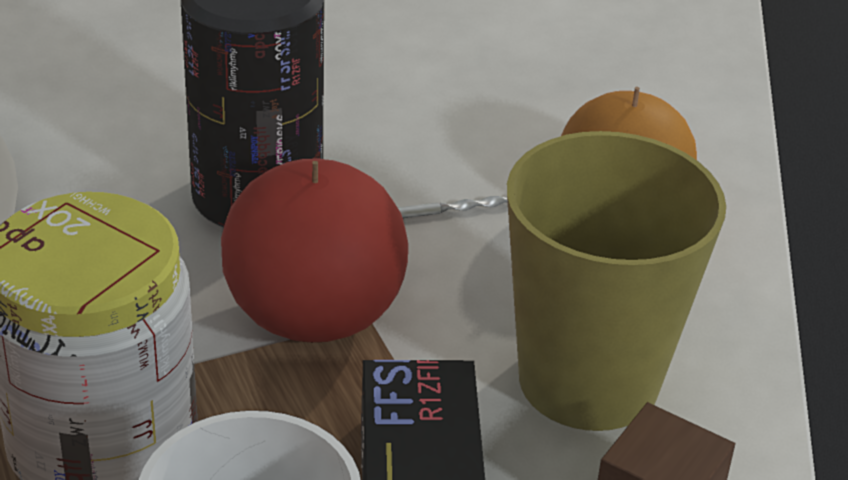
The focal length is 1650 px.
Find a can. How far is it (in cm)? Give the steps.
Pixel: (250, 92)
Endpoints: (187, 114), (323, 114)
Apparent span = 323 − 187 = 136 px
Real span ≈ 6.4 cm
Distance from the camera = focal length × real span ÷ apparent span = 1650 × 6.4 ÷ 136 = 77.6 cm
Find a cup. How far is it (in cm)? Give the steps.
Pixel: (601, 306)
Endpoints: (537, 409), (639, 136)
Apparent span = √((639 − 537)² + (409 − 136)²) = 291 px
Real span ≈ 12.7 cm
Distance from the camera = focal length × real span ÷ apparent span = 1650 × 12.7 ÷ 291 = 72.0 cm
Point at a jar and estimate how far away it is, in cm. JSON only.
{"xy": [92, 337], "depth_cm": 61.0}
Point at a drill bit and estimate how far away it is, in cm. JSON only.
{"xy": [444, 206], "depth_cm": 82.8}
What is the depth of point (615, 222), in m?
0.728
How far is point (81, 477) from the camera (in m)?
0.650
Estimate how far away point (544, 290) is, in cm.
66.7
